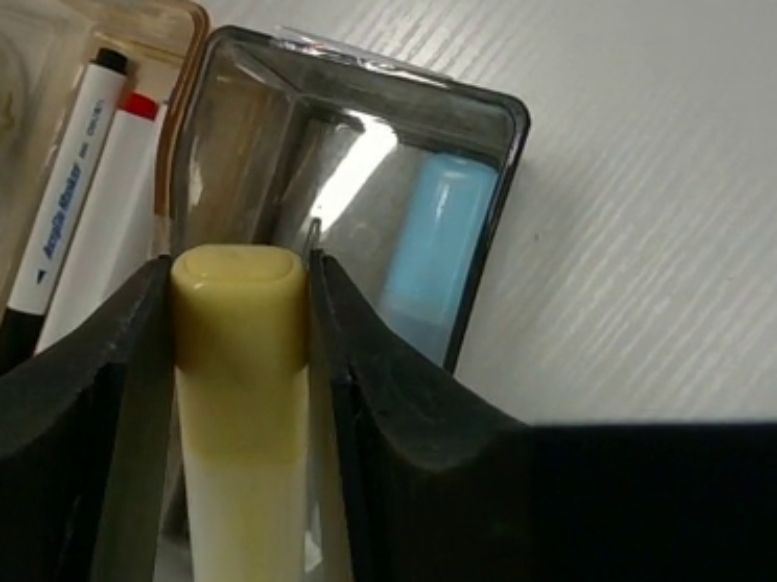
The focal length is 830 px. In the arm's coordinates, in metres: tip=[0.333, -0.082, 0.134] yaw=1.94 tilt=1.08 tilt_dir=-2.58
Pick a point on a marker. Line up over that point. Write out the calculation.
Marker: at (107, 74)
Going straight down, the gripper lands at: (242, 279)
Gap right in the picture ≈ -0.085 m
Gap up in the picture ≈ 0.072 m
Picture right, in the arm's axes = (cos(yaw), sin(yaw)) = (cos(1.94), sin(1.94)) = (-0.361, 0.933)
Picture up, in the arm's axes = (-sin(yaw), cos(yaw)) = (-0.933, -0.361)
Move = gap right · picture right + gap up · picture up = -0.085 · (-0.361, 0.933) + 0.072 · (-0.933, -0.361) = (-0.036, -0.105) m
Goal = tip + move = (0.333, -0.082) + (-0.036, -0.105) = (0.297, -0.187) m
Length of the move = √((-0.036)² + (-0.105)²) = 0.111 m
Lined up before moving (within 0.02 m)? 0.111 ≥ 0.02, so no
